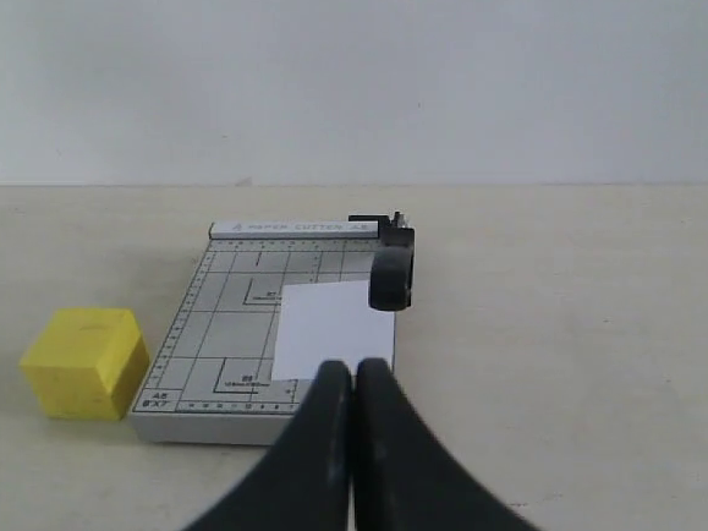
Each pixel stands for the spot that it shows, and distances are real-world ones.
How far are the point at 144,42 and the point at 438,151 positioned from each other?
33.6cm

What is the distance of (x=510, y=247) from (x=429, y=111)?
0.567ft

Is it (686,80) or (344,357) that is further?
(686,80)

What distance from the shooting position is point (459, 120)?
0.653 metres

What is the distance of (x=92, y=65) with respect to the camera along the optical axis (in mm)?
653

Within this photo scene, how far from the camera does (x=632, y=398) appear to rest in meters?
0.455

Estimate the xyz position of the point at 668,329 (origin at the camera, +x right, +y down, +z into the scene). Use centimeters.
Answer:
(26.1, 5.3, 50.6)

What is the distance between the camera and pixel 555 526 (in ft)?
1.262

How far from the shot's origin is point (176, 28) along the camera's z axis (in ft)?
2.027

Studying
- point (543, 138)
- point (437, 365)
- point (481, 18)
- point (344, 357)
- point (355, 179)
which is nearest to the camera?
point (344, 357)

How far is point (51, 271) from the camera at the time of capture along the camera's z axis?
24.66 inches

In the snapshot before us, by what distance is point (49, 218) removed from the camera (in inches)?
27.78

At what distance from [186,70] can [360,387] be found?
0.617m

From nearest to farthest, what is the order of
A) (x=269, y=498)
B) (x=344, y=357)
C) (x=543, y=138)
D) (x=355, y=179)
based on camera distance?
(x=269, y=498) → (x=344, y=357) → (x=543, y=138) → (x=355, y=179)

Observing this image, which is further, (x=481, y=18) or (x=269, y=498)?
(x=481, y=18)

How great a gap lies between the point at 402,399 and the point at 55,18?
2.207 feet

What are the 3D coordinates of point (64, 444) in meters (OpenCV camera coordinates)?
(-0.214, 0.132, 0.456)

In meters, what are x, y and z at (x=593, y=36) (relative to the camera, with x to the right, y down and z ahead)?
(0.233, -0.223, 0.581)

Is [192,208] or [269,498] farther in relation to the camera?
[192,208]

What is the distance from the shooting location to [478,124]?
65.4 cm

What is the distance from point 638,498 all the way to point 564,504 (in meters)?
0.048

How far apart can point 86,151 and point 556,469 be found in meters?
0.619

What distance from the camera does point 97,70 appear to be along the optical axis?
65.7 cm
